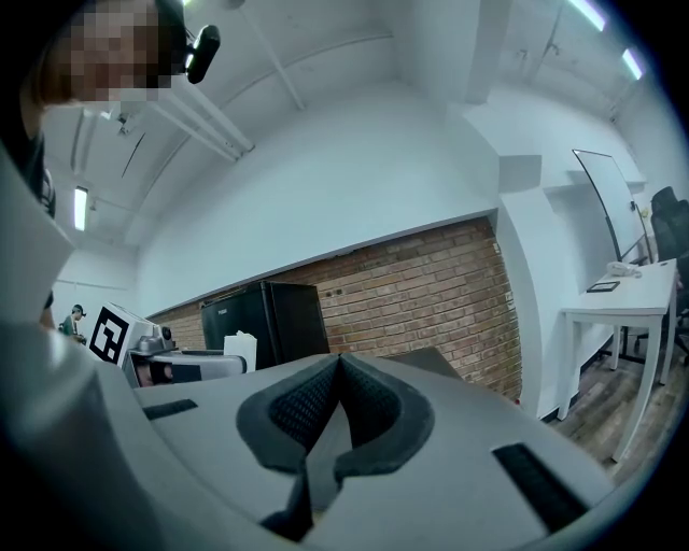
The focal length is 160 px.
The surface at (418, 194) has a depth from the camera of 84.6cm.
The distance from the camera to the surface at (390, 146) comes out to 93.8cm.
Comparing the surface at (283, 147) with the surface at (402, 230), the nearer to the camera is the surface at (402, 230).
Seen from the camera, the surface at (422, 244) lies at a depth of 93.2cm.
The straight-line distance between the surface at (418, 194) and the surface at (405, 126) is 64.9cm.
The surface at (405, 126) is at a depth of 93.6cm.
